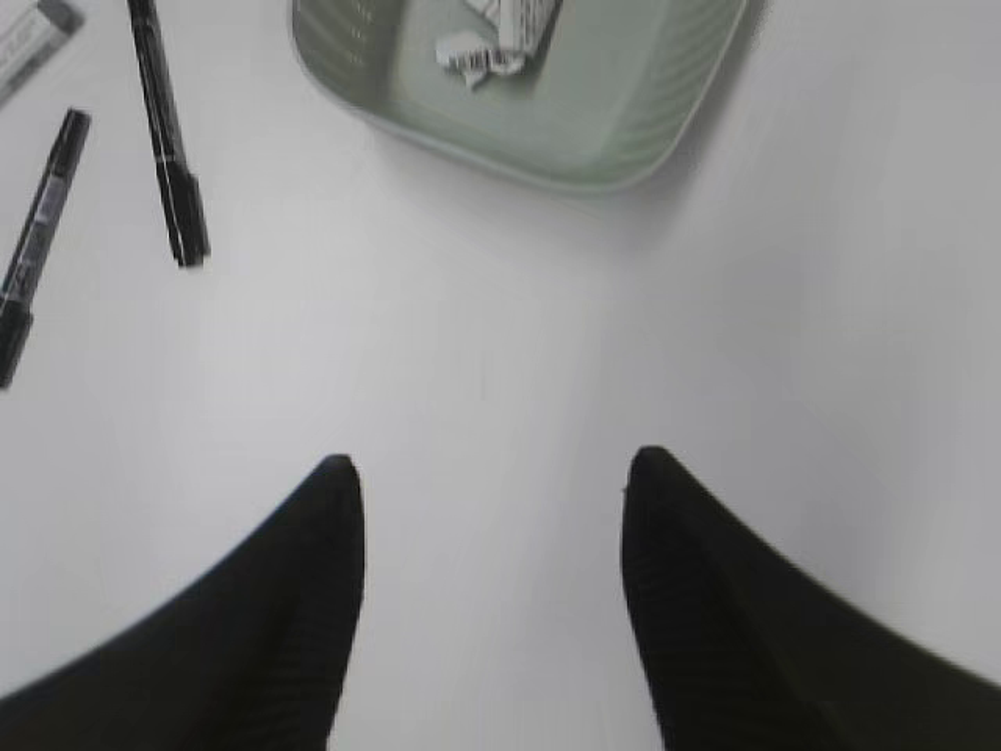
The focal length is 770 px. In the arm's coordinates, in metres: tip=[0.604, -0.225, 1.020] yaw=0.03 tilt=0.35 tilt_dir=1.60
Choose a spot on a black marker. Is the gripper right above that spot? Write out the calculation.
Black marker: at (19, 288)
Going straight down, the gripper lands at: (486, 358)
Offset right in the picture ≈ -0.208 m
Offset up in the picture ≈ 0.034 m
Picture right, in the arm's axes = (cos(yaw), sin(yaw)) = (cos(0.03), sin(0.03)) = (1.000, 0.030)
Picture up, in the arm's axes = (-sin(yaw), cos(yaw)) = (-0.030, 1.000)
Move = offset right × picture right + offset up × picture up = -0.208 × (1.000, 0.030) + 0.034 × (-0.030, 1.000) = (-0.209, 0.028) m
New position = tip + move = (0.604, -0.225) + (-0.209, 0.028) = (0.395, -0.197) m
Distance to move = √((-0.209)² + 0.028²) = 0.211 m
Lined up (within 0.02 m)? 0.211 ≥ 0.02, so no
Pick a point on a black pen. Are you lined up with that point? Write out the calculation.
Black pen: at (179, 186)
Going straight down, the gripper lands at: (486, 358)
Offset right in the picture ≈ -0.137 m
Offset up in the picture ≈ 0.079 m
Picture right, in the arm's axes = (cos(yaw), sin(yaw)) = (cos(0.03), sin(0.03)) = (1.000, 0.030)
Picture up, in the arm's axes = (-sin(yaw), cos(yaw)) = (-0.030, 1.000)
Move = offset right × picture right + offset up × picture up = -0.137 × (1.000, 0.030) + 0.079 × (-0.030, 1.000) = (-0.139, 0.075) m
New position = tip + move = (0.604, -0.225) + (-0.139, 0.075) = (0.465, -0.150) m
Distance to move = √((-0.139)² + 0.075²) = 0.158 m
Lined up (within 0.02 m)? 0.158 ≥ 0.02, so no
